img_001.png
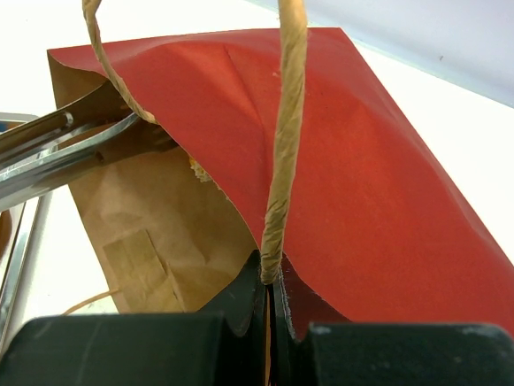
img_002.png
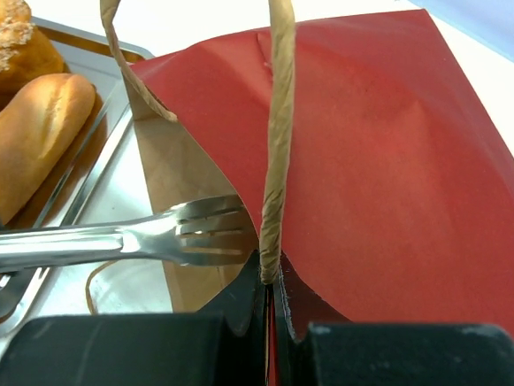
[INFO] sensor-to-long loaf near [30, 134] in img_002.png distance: 0.354m
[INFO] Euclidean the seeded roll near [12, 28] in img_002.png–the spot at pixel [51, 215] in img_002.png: 0.191m
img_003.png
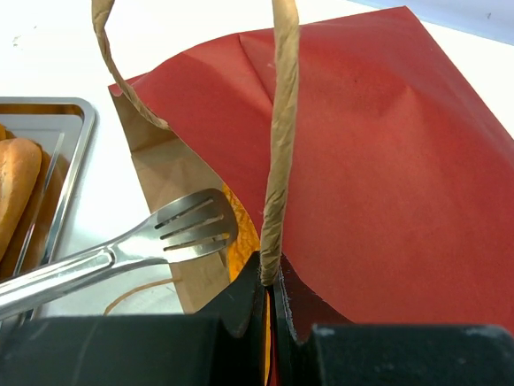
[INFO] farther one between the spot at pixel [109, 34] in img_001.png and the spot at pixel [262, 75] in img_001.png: the spot at pixel [109, 34] in img_001.png
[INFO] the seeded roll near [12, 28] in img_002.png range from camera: 0.361m
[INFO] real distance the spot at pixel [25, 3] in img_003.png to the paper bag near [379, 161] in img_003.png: 0.578m
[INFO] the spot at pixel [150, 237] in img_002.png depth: 0.202m
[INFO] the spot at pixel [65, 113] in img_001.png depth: 0.183m
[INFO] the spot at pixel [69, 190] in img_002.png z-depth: 0.378m
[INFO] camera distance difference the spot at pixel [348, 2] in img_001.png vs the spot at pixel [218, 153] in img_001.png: 0.305m
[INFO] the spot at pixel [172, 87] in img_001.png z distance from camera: 0.162m
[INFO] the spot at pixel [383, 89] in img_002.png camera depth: 0.239m
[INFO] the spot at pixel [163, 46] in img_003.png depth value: 0.472m
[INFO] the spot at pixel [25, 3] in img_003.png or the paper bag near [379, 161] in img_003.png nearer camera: the paper bag near [379, 161] in img_003.png
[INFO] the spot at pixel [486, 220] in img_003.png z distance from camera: 0.288m
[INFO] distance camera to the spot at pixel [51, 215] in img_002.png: 0.369m
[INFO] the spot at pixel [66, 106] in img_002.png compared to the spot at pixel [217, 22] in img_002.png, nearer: the spot at pixel [66, 106] in img_002.png
